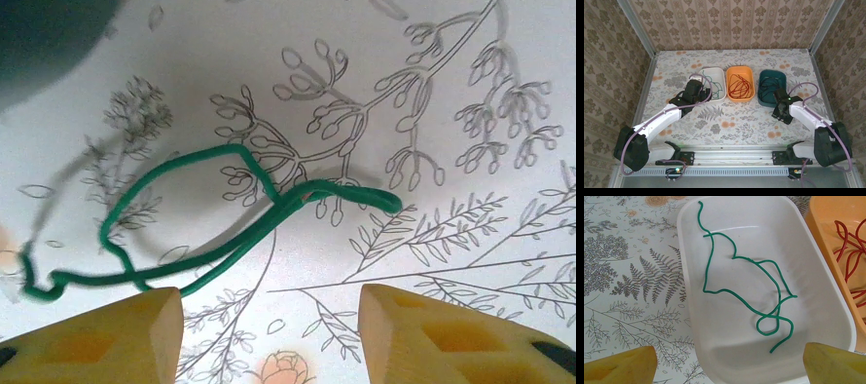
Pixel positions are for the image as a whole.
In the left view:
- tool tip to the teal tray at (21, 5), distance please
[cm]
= 10.1
